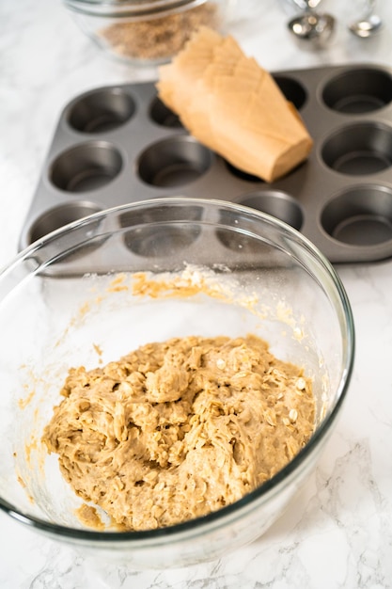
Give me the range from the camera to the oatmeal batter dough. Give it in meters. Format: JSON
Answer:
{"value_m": 0.749}
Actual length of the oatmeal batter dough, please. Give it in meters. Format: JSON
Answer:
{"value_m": 0.180}
